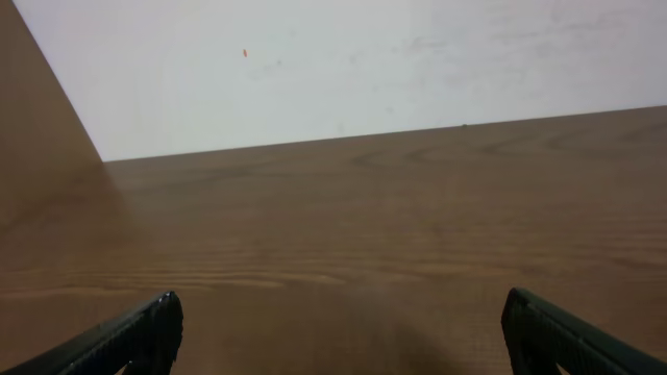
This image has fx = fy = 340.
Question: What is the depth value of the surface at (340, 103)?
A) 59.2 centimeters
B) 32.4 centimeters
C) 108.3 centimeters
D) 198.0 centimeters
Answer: A)

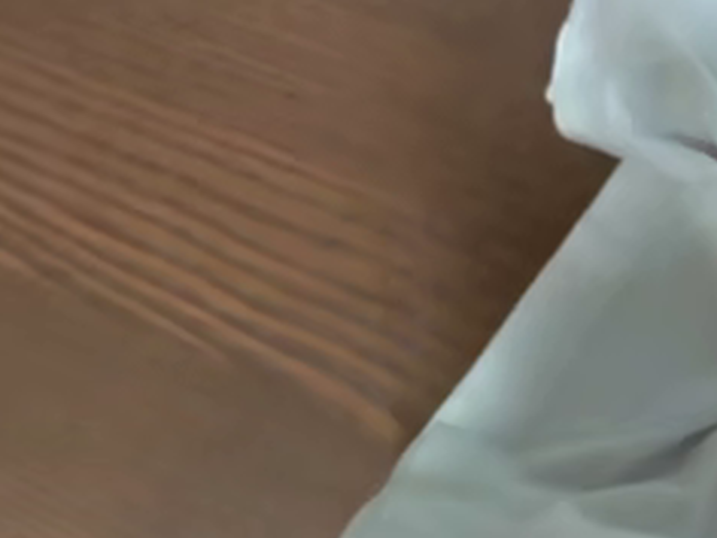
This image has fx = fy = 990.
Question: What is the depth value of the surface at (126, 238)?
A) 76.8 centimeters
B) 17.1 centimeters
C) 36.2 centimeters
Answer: C)

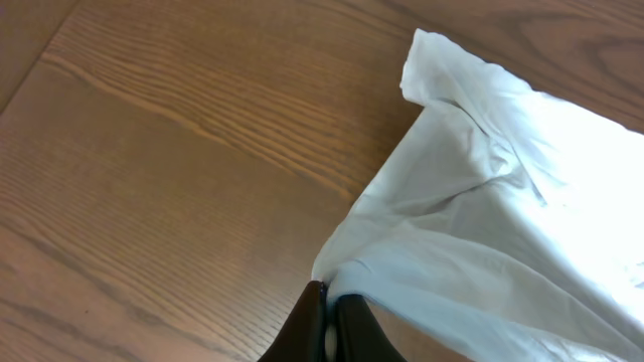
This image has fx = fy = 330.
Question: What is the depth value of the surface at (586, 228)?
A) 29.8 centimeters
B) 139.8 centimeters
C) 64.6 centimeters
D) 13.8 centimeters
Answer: A)

